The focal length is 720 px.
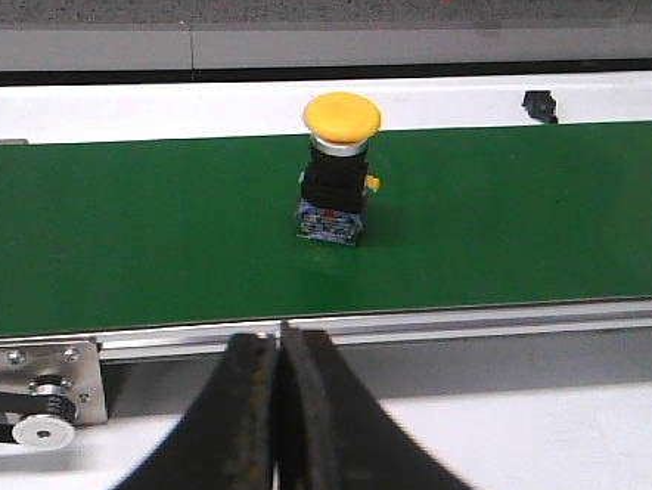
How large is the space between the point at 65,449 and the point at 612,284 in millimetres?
290

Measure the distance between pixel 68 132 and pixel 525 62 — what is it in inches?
16.03

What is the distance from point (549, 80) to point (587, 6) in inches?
2.76

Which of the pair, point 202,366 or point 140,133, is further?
point 140,133

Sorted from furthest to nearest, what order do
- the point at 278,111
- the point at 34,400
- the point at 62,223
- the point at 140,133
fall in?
the point at 278,111
the point at 140,133
the point at 62,223
the point at 34,400

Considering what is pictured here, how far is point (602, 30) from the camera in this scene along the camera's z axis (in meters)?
0.653

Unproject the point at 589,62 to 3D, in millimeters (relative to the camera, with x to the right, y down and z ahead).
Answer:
(240, -167, 678)

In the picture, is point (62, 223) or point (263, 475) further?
point (62, 223)

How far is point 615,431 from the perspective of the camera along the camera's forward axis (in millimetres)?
402

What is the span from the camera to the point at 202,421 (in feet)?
0.286

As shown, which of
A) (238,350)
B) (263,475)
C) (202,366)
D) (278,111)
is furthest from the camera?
(278,111)

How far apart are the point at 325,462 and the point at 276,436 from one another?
29mm

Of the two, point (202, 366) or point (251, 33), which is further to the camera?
point (251, 33)

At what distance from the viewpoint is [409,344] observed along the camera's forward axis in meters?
0.373

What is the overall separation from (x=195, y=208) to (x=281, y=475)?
300 mm

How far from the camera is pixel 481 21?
61.4cm

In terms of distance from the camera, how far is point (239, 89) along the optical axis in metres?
0.618

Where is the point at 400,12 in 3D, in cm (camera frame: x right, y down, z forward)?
(6.1, -19.2, 59.7)

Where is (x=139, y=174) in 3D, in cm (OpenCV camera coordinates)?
(-11.0, -4.1, 41.7)

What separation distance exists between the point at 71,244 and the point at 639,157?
343 mm

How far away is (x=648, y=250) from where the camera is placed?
40.1 centimetres

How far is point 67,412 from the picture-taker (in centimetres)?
33.5

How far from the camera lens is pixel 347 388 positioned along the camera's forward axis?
0.322 feet
